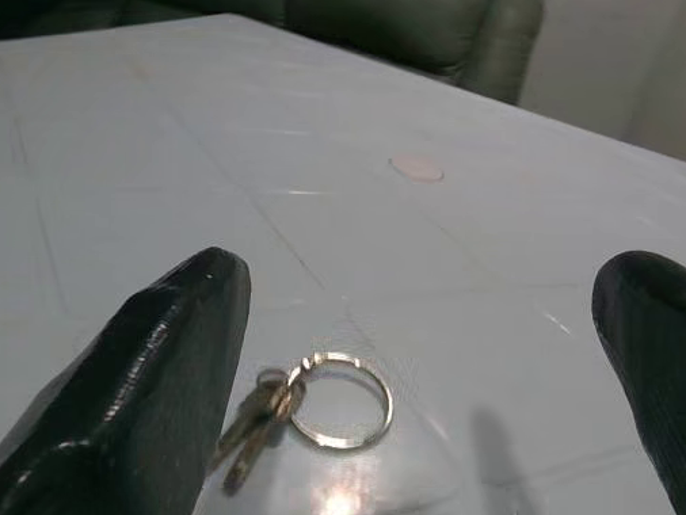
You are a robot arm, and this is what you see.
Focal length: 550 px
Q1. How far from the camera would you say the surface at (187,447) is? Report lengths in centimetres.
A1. Around 7.4 centimetres

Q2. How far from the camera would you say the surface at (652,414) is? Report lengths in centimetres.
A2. Around 8.1 centimetres

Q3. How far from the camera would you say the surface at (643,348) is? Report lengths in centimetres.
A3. Around 8.4 centimetres

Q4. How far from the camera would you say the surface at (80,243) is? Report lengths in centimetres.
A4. Around 26.3 centimetres

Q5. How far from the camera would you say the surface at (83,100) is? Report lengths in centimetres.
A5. Around 41.5 centimetres

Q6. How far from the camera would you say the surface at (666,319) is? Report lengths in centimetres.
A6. Around 7.7 centimetres

